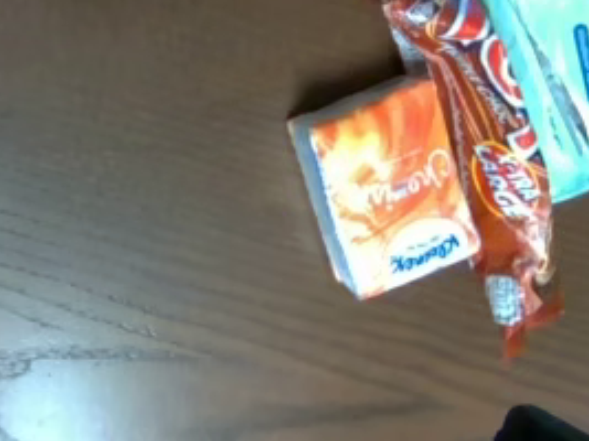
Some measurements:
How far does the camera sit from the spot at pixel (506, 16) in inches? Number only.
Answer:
10.5
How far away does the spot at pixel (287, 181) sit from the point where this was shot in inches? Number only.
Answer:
11.6
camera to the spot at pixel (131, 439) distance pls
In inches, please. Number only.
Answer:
12.0
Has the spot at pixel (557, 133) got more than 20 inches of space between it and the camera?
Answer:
no
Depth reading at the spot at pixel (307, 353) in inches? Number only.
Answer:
12.5
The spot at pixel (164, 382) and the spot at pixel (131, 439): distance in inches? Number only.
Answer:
1.2
